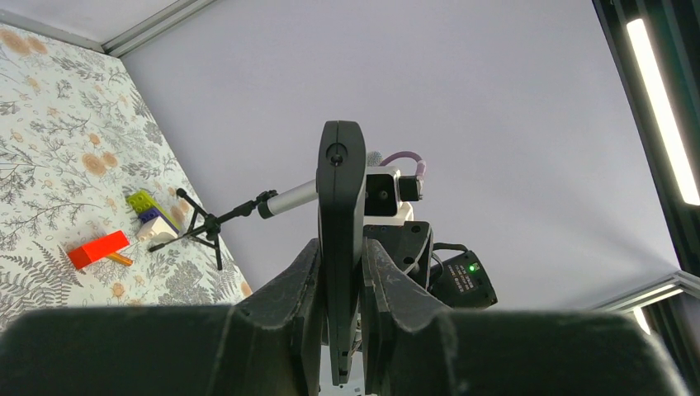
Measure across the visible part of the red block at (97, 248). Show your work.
True size ≈ 7.3 cm
Endpoints: (72, 261), (124, 236)
Size in the image = √((124 - 72)² + (261 - 236)²) = 58 px
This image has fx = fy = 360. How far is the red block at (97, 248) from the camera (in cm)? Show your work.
Depth = focal length × true size / size in the image = 360 × 7.3 / 58 = 45.3 cm
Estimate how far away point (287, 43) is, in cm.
77.0
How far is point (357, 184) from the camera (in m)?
0.094
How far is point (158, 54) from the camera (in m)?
0.784
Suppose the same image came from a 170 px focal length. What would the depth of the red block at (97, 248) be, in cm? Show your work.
Depth = focal length × true size / size in the image = 170 × 7.3 / 58 = 21.4 cm
